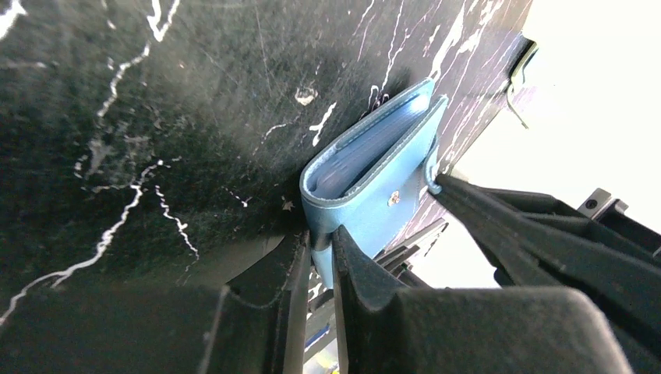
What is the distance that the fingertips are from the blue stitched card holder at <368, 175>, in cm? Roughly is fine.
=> about 3 cm
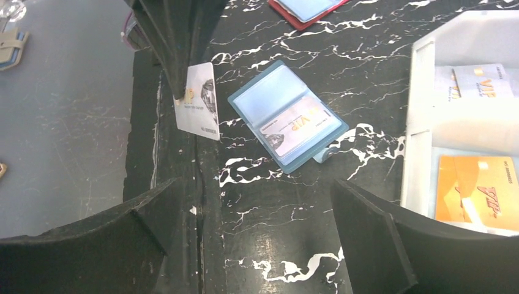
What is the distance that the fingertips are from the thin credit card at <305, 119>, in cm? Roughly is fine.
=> about 23 cm
